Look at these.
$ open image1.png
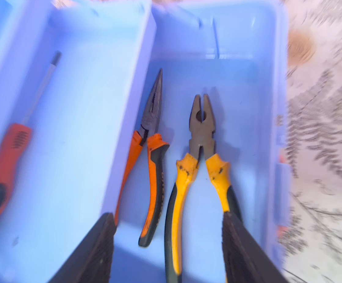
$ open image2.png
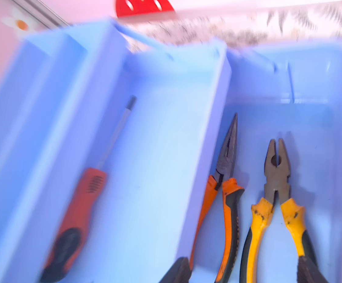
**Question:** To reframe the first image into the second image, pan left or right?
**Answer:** Left.

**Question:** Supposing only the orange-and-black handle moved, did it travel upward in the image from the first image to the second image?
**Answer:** No.

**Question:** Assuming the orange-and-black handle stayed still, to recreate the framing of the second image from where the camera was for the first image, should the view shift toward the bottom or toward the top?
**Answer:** Toward the top.

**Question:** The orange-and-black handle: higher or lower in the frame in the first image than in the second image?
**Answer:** Higher.

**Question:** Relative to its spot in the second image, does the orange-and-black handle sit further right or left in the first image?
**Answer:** Left.

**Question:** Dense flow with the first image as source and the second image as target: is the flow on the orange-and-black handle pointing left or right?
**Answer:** Right.

